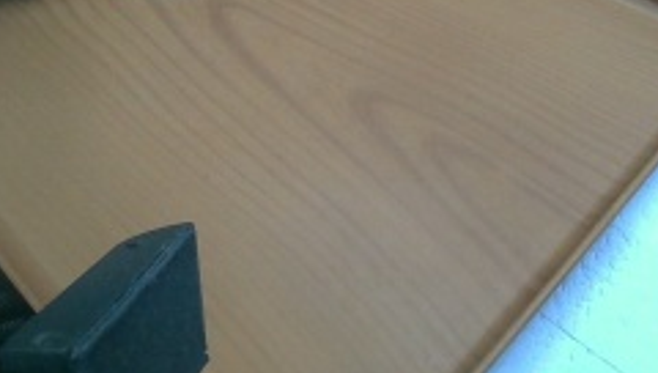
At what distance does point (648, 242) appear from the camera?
195 mm

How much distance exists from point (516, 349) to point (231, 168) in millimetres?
128

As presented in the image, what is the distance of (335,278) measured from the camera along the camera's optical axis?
206 mm

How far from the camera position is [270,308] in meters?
0.204

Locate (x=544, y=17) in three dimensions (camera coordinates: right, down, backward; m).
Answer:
(0.094, -0.074, -0.257)

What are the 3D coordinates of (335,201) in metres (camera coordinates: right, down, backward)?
(0.003, 0.006, -0.224)

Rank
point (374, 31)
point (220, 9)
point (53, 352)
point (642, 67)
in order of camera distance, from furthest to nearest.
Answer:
1. point (220, 9)
2. point (374, 31)
3. point (642, 67)
4. point (53, 352)

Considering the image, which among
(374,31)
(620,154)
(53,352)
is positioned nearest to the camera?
(53,352)

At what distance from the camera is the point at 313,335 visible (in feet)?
0.642

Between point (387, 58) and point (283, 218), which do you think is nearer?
point (283, 218)

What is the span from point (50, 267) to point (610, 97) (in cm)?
22.3

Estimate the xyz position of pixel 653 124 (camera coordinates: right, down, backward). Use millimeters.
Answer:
(124, -24, -218)

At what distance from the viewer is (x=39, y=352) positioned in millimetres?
65

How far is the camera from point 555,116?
0.748ft

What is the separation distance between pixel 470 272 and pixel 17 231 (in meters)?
0.174

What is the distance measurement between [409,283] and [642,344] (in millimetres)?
77

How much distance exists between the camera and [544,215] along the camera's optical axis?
0.205 meters

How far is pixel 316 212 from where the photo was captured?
0.223 m

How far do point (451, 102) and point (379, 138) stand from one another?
0.033 metres

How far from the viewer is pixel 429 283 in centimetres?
19.9

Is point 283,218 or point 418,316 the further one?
point 283,218

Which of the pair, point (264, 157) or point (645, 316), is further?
point (264, 157)
